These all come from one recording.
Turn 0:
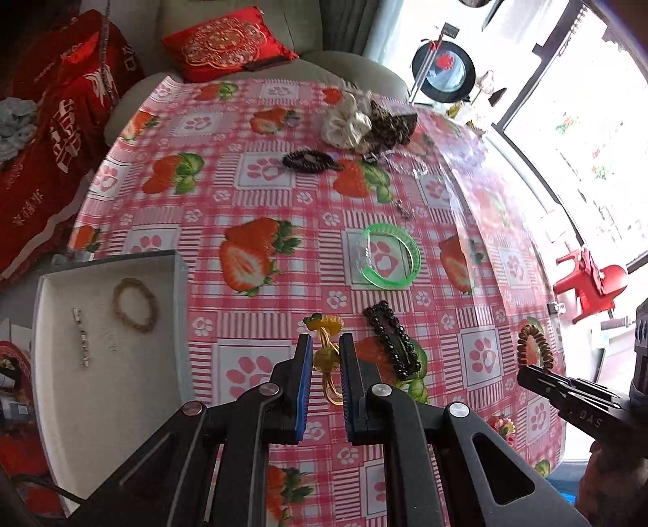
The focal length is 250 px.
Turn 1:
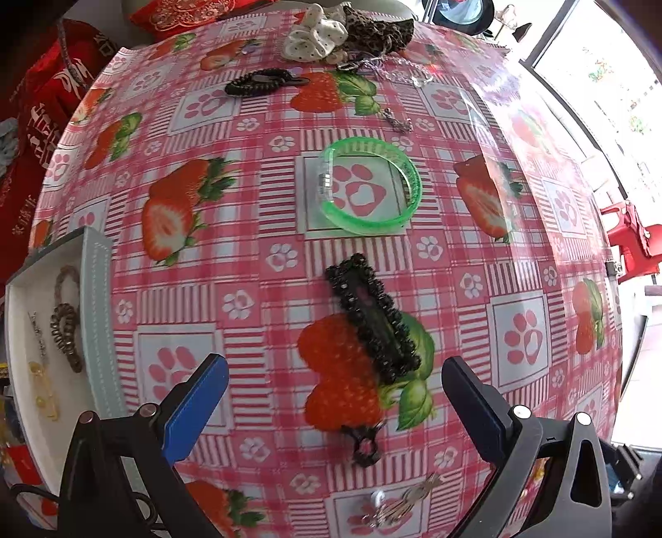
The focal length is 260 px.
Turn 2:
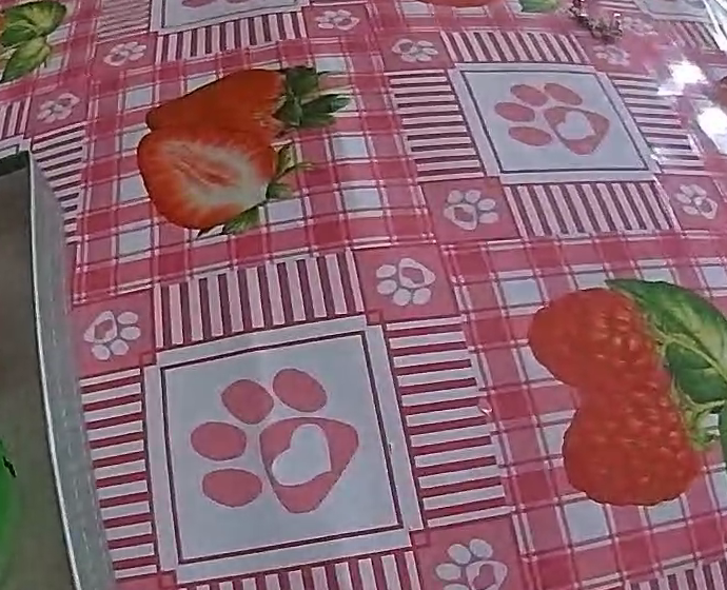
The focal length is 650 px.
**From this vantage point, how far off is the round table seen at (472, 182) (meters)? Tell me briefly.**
Roughly 0.239m.

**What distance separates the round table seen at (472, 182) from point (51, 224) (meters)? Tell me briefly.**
roughly 0.150m

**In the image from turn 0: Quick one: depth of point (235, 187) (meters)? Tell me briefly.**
Around 0.271m.

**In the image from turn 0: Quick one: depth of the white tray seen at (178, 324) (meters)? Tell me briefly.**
About 0.172m.

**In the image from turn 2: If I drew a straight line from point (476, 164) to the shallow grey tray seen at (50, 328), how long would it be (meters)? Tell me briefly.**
Somewhere around 0.160m.

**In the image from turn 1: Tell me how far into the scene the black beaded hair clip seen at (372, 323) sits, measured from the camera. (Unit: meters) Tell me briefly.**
It's roughly 0.145m from the lens.

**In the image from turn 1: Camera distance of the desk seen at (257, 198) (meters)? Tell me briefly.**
Approximately 0.164m.

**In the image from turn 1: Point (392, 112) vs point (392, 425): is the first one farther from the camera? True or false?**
True.

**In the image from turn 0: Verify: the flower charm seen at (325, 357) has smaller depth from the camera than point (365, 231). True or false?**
True.

